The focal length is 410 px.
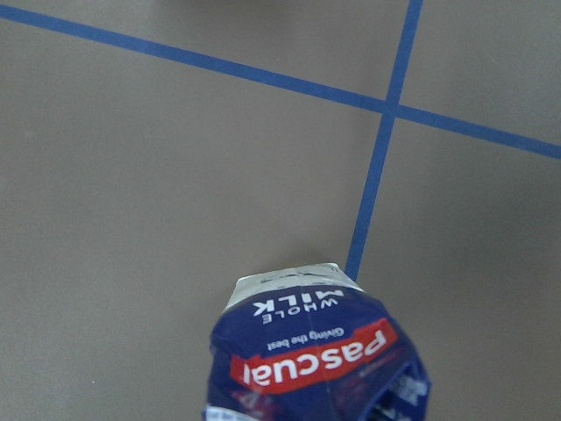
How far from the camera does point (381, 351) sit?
0.128m

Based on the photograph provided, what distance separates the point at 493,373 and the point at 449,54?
0.236 m

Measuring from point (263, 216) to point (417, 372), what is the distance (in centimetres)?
19.1

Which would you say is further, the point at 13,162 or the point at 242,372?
the point at 13,162

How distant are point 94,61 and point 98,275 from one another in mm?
155

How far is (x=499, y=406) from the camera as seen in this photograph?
0.964 ft

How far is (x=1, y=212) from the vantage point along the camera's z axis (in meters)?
0.291

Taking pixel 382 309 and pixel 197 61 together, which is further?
pixel 197 61

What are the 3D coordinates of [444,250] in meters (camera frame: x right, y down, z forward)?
(0.120, 0.028, 0.296)

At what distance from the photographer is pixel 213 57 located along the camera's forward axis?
0.298 metres

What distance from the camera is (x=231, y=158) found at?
0.296 m

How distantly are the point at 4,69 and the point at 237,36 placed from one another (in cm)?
17.1

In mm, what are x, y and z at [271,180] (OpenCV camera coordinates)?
(-7, -23, 296)

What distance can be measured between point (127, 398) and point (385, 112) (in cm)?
27.8

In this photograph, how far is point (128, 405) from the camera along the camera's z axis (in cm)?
29.0

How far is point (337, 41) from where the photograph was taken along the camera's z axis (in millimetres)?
301

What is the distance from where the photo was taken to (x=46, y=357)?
0.289 metres

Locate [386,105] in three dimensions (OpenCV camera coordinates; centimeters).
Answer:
(7.8, -7.8, 30.0)

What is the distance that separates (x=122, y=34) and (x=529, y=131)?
0.308 meters

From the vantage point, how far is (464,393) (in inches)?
11.55

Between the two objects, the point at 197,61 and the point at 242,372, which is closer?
the point at 242,372
